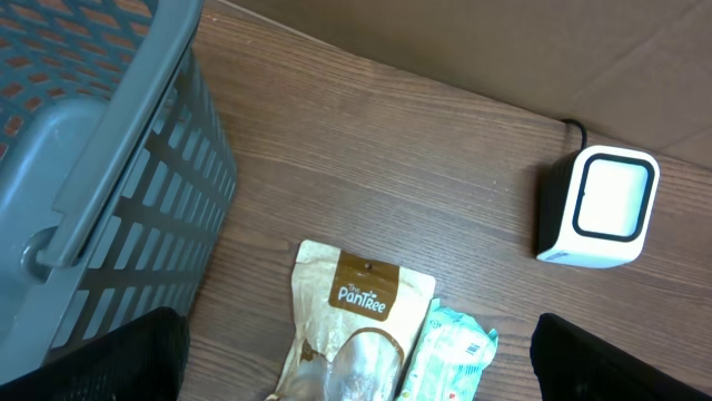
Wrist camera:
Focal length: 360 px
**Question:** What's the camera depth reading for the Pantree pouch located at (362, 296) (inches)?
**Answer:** 14.5 in

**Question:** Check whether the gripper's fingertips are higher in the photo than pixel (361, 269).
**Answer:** No

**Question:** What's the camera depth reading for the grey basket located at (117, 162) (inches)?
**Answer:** 5.8 in

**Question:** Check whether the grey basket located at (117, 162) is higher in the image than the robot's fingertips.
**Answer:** Yes

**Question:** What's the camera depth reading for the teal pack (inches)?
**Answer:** 14.7 in

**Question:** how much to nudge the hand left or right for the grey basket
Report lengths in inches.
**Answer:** 3.9 in left

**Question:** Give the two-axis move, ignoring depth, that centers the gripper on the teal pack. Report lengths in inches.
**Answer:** 4.1 in right, then 9.0 in down

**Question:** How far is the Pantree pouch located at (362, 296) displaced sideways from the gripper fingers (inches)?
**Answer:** 0.2 in right

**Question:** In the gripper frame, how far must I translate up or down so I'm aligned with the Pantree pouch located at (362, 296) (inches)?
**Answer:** 7.0 in down

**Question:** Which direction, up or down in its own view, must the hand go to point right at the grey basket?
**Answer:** Up

